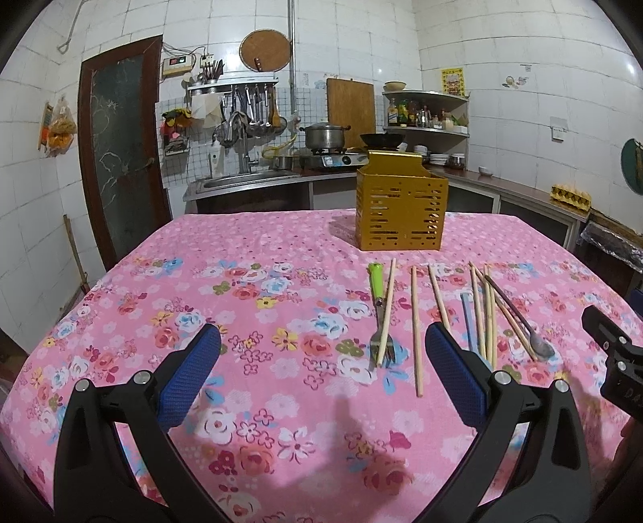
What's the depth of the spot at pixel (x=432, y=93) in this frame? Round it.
60 in
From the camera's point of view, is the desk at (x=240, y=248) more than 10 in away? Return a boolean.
true
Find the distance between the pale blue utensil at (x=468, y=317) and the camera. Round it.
10 in
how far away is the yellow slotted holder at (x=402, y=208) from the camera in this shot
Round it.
15 in
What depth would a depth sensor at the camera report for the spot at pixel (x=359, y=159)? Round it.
53 in
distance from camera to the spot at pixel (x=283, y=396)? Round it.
7 in
